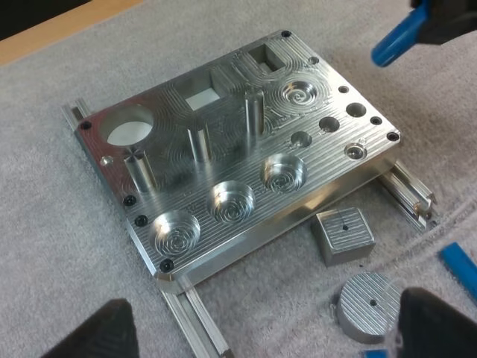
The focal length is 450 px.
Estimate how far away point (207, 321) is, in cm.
35.3
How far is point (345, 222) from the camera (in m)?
0.389
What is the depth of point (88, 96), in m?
0.517
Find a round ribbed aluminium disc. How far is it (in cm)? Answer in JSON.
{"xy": [368, 303], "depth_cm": 35.2}
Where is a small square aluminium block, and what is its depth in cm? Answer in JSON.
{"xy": [341, 231], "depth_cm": 38.5}
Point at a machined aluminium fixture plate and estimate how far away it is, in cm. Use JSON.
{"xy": [258, 137], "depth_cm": 40.6}
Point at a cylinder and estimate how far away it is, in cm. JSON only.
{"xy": [136, 163], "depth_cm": 34.6}
